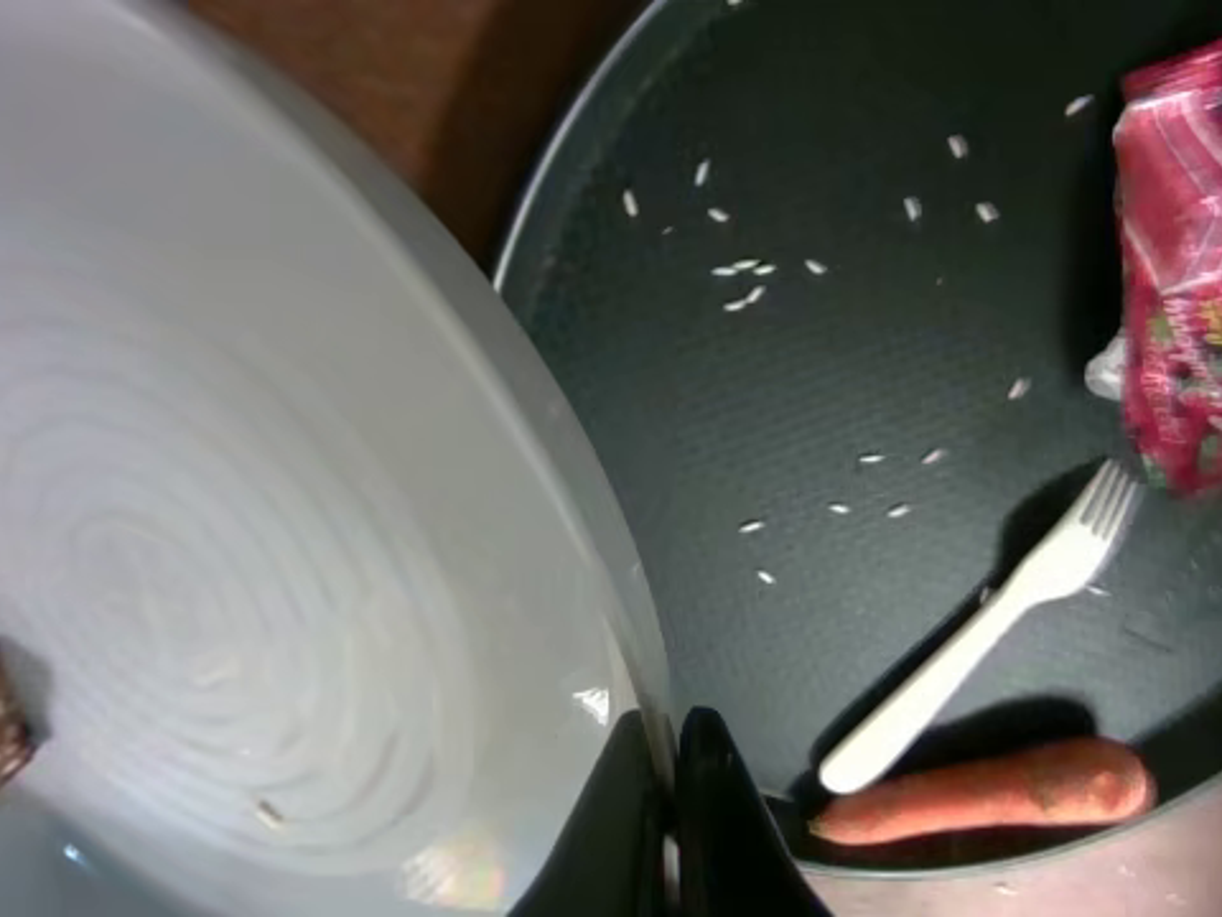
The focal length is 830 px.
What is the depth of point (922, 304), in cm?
25.6
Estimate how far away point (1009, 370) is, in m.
0.269
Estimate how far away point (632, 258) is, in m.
0.239
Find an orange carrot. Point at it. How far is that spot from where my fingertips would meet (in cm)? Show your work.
Where the fingertips would meet: pixel (669, 753), depth ≈ 9.5 cm
Orange carrot: pixel (1075, 780), depth ≈ 31.1 cm
Ahead = object depth − fingertip depth = 31.1 − 9.5 = 21.6 cm
Right of the fingertips ≈ 15.2 cm
Down from the fingertips ≈ 8.7 cm
Straight-line distance = √(ahead² + right² + down²) = √(21.6² + 15.2² + 8.7²) = 27.8 cm
